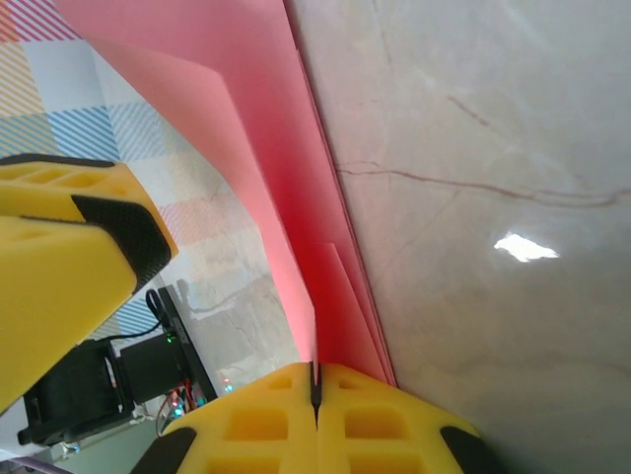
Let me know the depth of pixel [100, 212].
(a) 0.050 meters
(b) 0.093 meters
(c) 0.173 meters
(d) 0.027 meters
b
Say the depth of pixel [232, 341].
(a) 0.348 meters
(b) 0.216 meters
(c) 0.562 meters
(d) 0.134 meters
b
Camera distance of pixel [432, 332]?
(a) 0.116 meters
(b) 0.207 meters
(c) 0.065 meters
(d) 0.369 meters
c
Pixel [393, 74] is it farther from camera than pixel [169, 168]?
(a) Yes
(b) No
b
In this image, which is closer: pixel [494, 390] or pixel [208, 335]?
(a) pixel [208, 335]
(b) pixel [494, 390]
b
